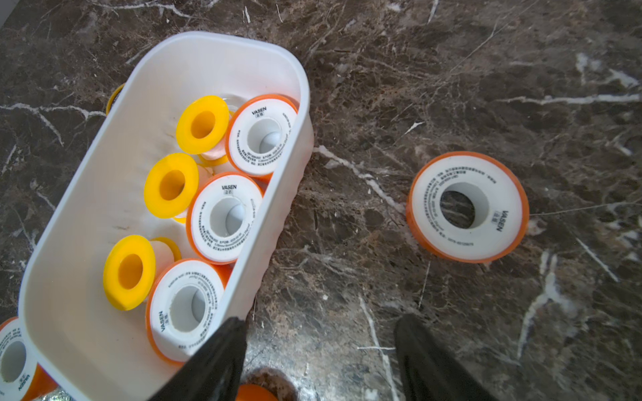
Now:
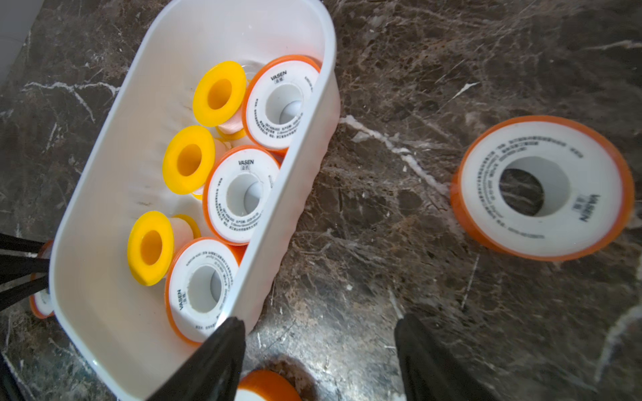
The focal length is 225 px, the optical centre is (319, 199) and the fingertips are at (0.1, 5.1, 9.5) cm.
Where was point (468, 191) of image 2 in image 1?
[417, 209]
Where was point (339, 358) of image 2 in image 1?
[317, 363]
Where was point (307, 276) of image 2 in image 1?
[286, 290]
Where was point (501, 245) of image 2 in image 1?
[444, 252]
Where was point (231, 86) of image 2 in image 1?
[214, 117]
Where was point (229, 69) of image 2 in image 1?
[212, 102]
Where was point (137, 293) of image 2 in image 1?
[114, 319]
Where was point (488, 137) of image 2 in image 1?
[430, 167]
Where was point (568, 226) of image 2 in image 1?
[489, 235]
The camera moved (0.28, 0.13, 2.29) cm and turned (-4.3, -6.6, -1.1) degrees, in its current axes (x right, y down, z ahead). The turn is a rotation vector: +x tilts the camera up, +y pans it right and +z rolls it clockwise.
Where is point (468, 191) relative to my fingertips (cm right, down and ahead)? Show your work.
In image 1: (417, 209)
Lens distortion: small
With the camera's turn undone = (417, 209) rotated by (4.3, 6.6, 1.1) degrees = (449, 194)
Disparity in x = 449 - 468 = -19 px
Pixels from centre = 449 - 319 = 130 px
Depth = (focal length * move right - pixels from centre * move ahead) / disparity = (225 * 0.28 - 130 * 2.29) / (-19) = (63 - 297.7) / (-19) = -234.7 / (-19) = 12.4 cm
Right of the camera = (x - centre x) * depth / focal length = (468 - 319) * 12.4 / 225 = 8.2 cm
Down from the camera = (y - centre y) * depth / focal length = (191 - 199) * 12.4 / 225 = -0.4 cm
From the fingertips = (right, down, depth) - fingertips = (8.2, -0.4, 12.4) - (0.1, 5.1, 9.5) = (8.1, -5.5, 2.9) cm
Would closing now pinch that exact spot? no
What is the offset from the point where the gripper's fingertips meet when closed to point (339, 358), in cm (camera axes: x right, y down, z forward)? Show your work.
In image 1: (317, 363)
Lens distortion: small
With the camera's turn undone = (317, 363) rotated by (4.3, 6.6, 1.1) degrees = (340, 339)
Disparity in y = 339 - 358 = -19 px
Pixels from centre = 339 - 199 = 140 px
Depth = (focal length * move down - pixels from centre * move ahead) / disparity = (225 * 0.13 - 140 * 2.29) / (-19) = (29.25 - 320.6) / (-19) = -291.35 / (-19) = 15.3 cm
Right of the camera ~ 1.3 cm
Down from the camera ~ 10.1 cm
From the fingertips = (right, down, depth) - fingertips = (1.3, 10.1, 15.3) - (0.1, 5.1, 9.5) = (1.2, 5.0, 5.8) cm
Would closing now pinch that exact spot? no
